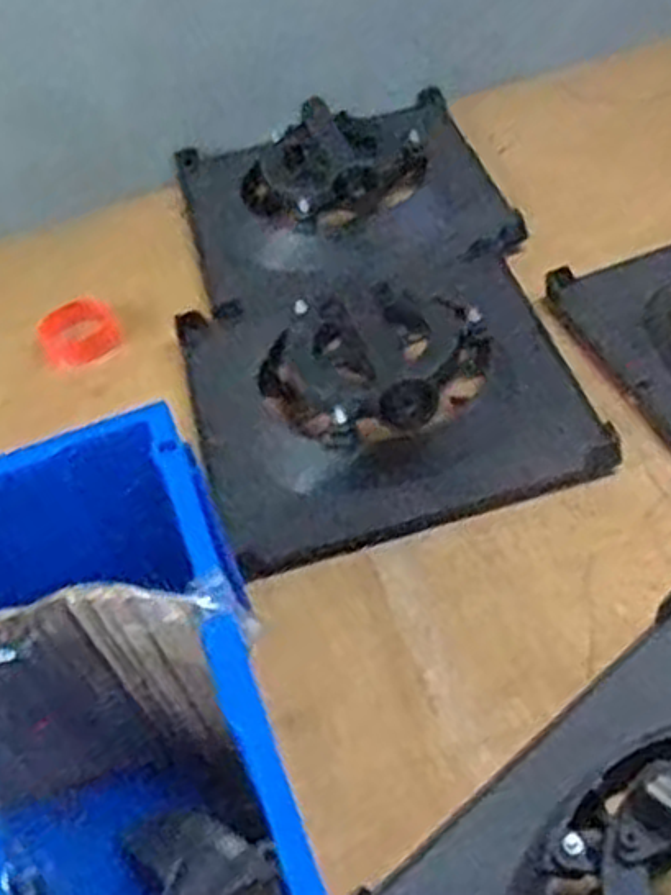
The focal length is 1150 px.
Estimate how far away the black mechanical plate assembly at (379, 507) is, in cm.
92.0
